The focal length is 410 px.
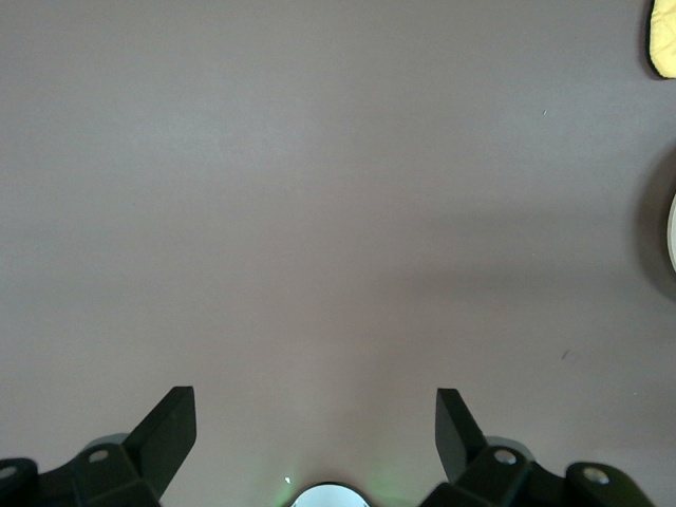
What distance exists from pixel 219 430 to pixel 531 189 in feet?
2.125

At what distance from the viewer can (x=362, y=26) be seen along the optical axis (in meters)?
0.562

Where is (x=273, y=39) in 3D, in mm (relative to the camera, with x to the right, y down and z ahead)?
(-96, -306, 569)

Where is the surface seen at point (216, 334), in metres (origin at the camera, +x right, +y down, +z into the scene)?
(-0.206, 0.125, 0.672)

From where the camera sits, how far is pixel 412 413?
691 mm

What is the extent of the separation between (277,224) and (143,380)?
362mm

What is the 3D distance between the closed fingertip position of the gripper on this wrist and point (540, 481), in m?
0.087

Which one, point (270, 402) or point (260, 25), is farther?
point (270, 402)

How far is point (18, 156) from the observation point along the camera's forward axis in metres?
0.618

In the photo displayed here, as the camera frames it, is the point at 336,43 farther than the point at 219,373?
No

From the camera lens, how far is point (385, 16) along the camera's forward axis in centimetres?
55.8

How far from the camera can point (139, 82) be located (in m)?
0.589

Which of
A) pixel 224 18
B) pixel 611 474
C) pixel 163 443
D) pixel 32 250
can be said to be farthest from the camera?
pixel 32 250

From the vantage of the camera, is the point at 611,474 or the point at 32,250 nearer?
the point at 611,474

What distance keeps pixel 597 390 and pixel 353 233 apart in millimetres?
481

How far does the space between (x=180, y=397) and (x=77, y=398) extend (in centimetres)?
72.6

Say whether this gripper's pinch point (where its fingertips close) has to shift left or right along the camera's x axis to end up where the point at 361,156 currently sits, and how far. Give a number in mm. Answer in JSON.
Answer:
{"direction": "right", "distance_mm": 40}

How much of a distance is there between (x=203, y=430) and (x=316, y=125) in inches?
21.60

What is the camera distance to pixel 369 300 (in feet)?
2.131

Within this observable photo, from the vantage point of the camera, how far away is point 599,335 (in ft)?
2.132

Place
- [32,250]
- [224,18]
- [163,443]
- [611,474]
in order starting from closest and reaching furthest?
1. [611,474]
2. [163,443]
3. [224,18]
4. [32,250]

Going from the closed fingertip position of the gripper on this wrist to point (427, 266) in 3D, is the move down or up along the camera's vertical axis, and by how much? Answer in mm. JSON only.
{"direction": "up", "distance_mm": 49}

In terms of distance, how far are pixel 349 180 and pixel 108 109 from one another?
0.370m

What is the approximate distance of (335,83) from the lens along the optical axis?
57.9 cm

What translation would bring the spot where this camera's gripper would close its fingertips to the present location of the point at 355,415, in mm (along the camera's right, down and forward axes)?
(34, 206, 532)

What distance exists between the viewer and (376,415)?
2.279 feet

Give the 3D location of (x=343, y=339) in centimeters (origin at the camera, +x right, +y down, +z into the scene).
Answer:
(0.4, 13.2, 66.6)
